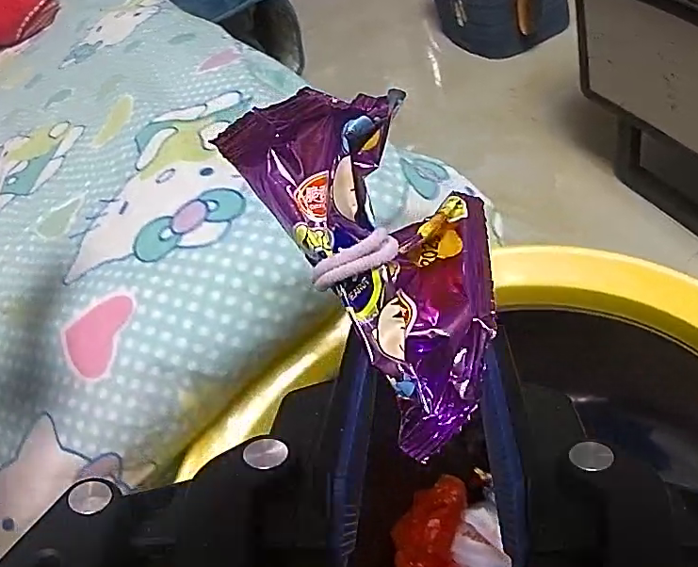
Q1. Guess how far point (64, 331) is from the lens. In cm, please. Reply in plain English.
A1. Point (64, 331) appears at a camera distance of 21.3 centimetres.

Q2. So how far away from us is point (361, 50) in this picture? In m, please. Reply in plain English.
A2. The estimated depth of point (361, 50) from the camera is 1.393 metres.

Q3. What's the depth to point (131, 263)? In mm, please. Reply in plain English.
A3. Point (131, 263) appears at a camera distance of 225 millimetres.

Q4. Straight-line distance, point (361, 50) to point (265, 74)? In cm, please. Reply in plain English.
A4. Point (361, 50) and point (265, 74) are 118.9 centimetres apart.

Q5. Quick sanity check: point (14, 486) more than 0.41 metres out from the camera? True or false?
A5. False.

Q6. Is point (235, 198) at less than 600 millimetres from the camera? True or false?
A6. True.

